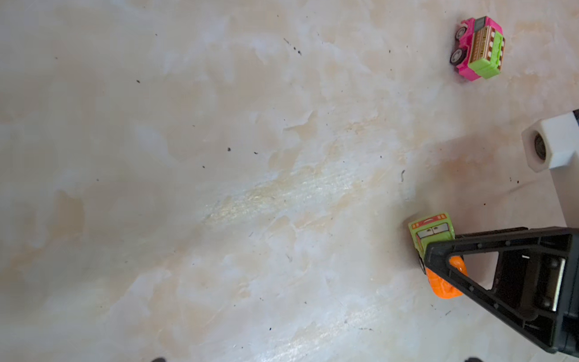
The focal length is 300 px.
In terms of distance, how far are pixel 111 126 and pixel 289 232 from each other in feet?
0.37

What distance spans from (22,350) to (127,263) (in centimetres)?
5.4

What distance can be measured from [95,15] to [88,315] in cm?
14.6

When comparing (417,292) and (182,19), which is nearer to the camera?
(182,19)

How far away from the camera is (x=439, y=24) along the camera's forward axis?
260 mm

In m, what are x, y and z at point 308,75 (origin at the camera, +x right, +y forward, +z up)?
(0.014, 0.212, 0.068)

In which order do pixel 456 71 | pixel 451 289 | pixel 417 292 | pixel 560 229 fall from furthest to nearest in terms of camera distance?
1. pixel 456 71
2. pixel 417 292
3. pixel 451 289
4. pixel 560 229

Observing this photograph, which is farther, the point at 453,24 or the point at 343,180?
the point at 453,24

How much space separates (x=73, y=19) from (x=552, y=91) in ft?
1.41

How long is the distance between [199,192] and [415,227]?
0.505 feet

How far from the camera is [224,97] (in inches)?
7.53

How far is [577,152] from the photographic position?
17.3 cm

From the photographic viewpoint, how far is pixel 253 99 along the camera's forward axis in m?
0.20

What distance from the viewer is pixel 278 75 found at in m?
0.20

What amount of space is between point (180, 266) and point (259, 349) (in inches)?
2.69

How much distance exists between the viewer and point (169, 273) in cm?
17.2

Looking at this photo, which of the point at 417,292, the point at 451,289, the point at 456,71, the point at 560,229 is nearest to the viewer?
the point at 560,229

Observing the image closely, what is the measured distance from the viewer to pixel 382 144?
22.8 centimetres

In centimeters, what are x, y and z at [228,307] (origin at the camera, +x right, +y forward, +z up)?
(-3.6, 18.0, -7.1)

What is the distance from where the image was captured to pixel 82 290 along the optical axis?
15.8cm

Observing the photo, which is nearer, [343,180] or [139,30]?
[139,30]

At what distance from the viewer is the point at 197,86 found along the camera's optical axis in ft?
0.61

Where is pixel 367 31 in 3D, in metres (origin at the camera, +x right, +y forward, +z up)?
(0.061, 0.232, 0.106)
